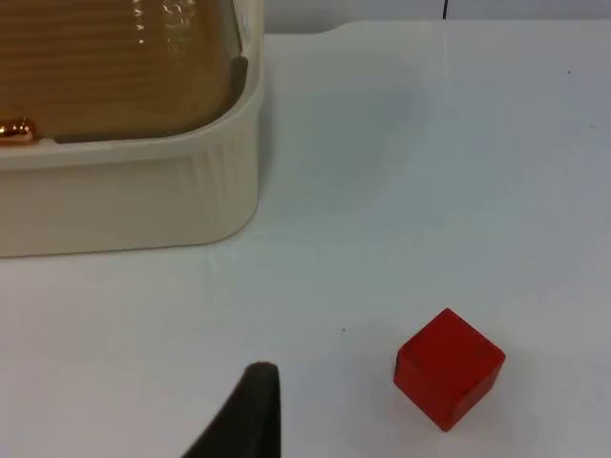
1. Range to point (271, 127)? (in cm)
Approximately 62.1 cm
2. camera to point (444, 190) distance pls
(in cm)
Approximately 54.5 cm
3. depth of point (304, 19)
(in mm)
Approximately 752 mm
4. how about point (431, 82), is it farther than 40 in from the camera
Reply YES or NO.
NO
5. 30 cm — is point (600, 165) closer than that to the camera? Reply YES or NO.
NO
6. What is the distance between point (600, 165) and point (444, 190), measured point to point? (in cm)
Approximately 15.0 cm
